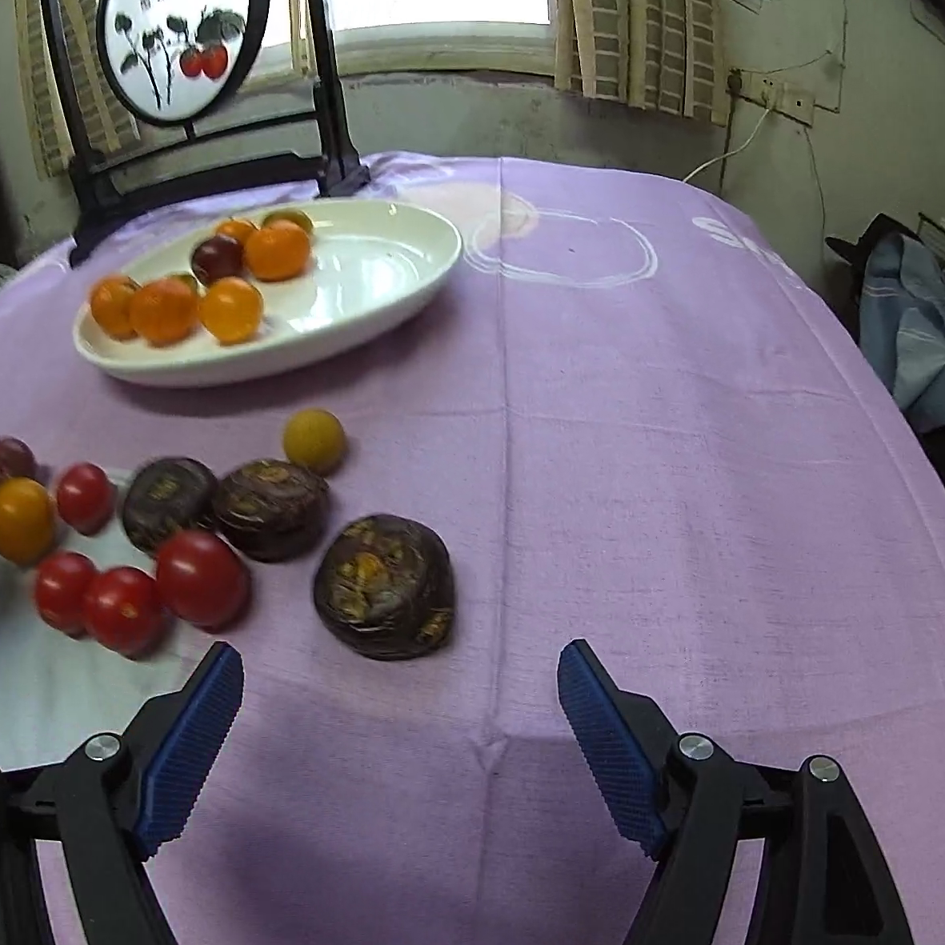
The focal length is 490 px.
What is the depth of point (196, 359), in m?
0.195
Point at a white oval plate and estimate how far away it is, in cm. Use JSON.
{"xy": [383, 256], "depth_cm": 31.7}
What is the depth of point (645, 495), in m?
0.174
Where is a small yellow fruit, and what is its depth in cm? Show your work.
Location: (312, 433)
Endpoints: (286, 426), (344, 452)
Span in pixels = √((344 − 286)² + (452 − 426)²) = 64 px
Physical span ≈ 2.6 cm
Depth = focal length × physical span ÷ span in pixels = 490 × 2.6 ÷ 64 = 19.9 cm
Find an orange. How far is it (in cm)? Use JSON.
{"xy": [232, 306], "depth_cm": 23.6}
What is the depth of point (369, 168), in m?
0.479
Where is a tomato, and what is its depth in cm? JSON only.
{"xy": [201, 578], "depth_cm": 14.5}
